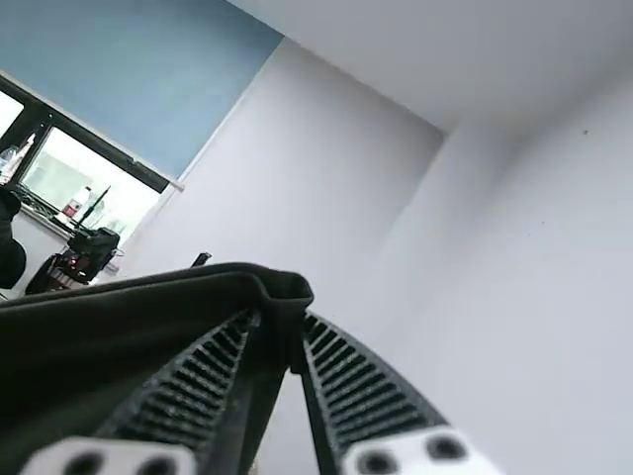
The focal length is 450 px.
[request] what is distance of point (542, 375) to the camera
Report lengths in m.
[reply] Roughly 0.93 metres.
[request] Compute the depth of the wall seen at (475, 248) in camera coordinates. Report lengths in m.
[reply] It's roughly 1.62 metres from the lens.
[request] whether point (404, 138) is farther from the viewer than point (517, 362)
[reply] yes
[request] What's the camera depth reading for point (173, 183) in m?
[reply] Maybe 2.10 metres.
[request] Estimate the distance between the camera and point (282, 145). Report lengths in m.
[reply] Roughly 2.16 metres from the viewpoint.
[request] Give me the range from the camera to point (61, 132). Report lengths in m.
[reply] Approximately 2.18 metres.
[request] Give the depth of point (96, 90) relative to the camera. Report lengths in m.
[reply] Roughly 2.19 metres from the viewpoint.
[request] Please determine how far apart the wall seen at (475, 248) and point (404, 138) are. Report lengths in m.
[reply] About 0.77 metres apart.
